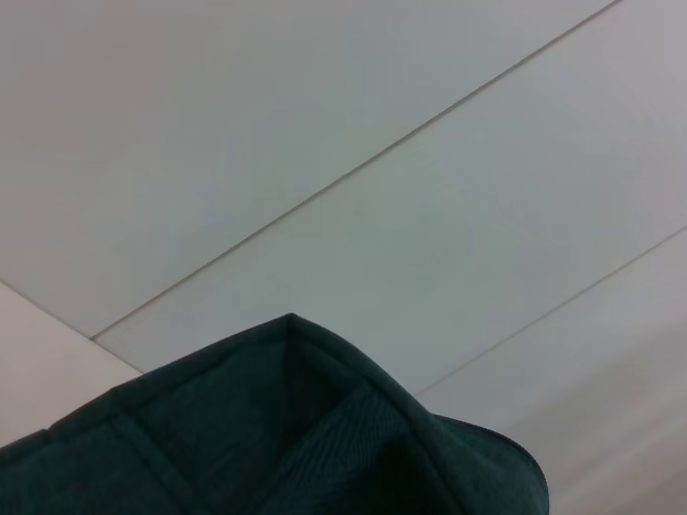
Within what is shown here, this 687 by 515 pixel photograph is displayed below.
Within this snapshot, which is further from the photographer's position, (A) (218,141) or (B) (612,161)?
(B) (612,161)

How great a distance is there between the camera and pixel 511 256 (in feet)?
2.219

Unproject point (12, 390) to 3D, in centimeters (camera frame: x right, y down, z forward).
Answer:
(-19.7, 8.0, 40.2)

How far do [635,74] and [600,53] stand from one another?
0.053 m

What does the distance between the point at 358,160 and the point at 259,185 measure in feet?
0.255

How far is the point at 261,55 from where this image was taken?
1.360 ft

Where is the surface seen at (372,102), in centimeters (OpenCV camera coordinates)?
(2.0, -10.9, 47.1)

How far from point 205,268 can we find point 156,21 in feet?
0.667

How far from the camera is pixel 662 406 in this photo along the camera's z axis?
1.197 meters

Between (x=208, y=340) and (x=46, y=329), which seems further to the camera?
(x=208, y=340)

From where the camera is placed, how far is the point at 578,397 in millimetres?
1018

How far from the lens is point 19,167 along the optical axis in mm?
404

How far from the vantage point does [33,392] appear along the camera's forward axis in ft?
1.388

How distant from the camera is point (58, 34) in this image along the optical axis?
0.361 m

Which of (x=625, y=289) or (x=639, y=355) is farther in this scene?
(x=639, y=355)

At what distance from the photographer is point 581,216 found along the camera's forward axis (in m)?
0.672

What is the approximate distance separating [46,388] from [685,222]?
2.188 feet

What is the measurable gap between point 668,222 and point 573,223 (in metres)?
0.142

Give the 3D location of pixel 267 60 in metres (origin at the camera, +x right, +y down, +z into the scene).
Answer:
(-0.047, -0.123, 0.418)

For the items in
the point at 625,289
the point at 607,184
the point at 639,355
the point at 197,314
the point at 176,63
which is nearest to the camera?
the point at 176,63

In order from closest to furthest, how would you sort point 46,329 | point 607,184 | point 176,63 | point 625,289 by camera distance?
point 176,63
point 46,329
point 607,184
point 625,289

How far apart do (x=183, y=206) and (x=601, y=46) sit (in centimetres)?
33.7

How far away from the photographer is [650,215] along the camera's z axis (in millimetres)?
720
